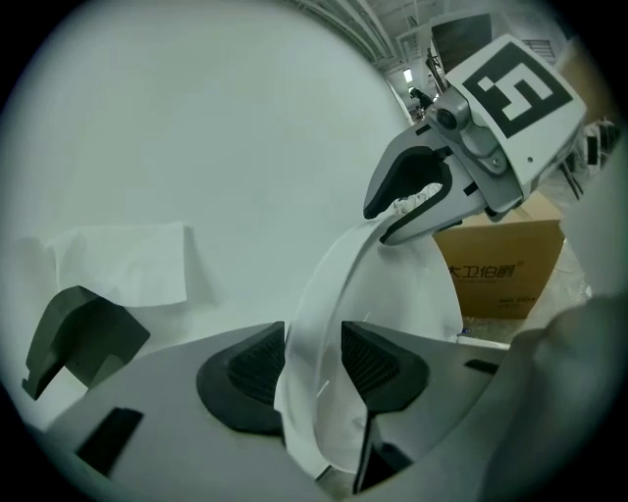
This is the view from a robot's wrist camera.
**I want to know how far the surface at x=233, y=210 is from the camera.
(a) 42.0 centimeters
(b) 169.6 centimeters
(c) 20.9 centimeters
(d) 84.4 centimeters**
c

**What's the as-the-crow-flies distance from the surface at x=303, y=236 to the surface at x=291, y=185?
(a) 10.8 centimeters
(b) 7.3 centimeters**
a

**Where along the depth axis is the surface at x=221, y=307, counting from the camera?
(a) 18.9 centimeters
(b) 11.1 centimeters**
a

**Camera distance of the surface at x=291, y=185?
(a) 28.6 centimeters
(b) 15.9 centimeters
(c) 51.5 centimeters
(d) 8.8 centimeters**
a

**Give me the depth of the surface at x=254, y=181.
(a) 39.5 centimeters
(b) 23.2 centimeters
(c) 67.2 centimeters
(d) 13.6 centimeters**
b

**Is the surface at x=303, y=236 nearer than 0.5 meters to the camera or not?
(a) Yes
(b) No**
a

